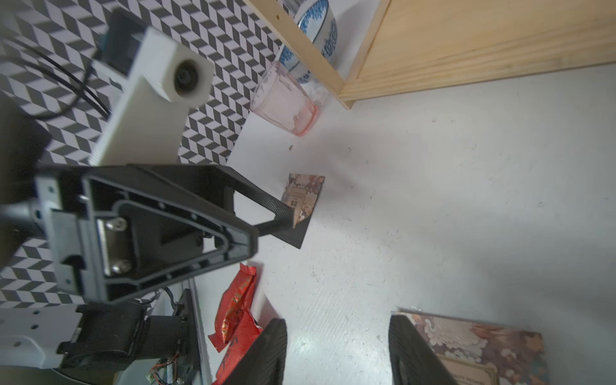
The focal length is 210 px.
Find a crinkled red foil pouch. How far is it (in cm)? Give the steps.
Location: (236, 301)
Edge pixels: (219, 303), (243, 311)
Span in the image = sqrt((243 - 219)^2 + (311 - 303)^2) = 25 px
Physical span ≈ 3.1 cm
Distance from the camera = focal length * physical span / span in the image = 210 * 3.1 / 25 = 26.0 cm
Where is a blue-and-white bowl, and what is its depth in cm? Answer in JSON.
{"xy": [323, 23], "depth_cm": 27.2}
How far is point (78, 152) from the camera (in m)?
0.48
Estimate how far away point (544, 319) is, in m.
0.10
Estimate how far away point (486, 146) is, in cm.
14.7
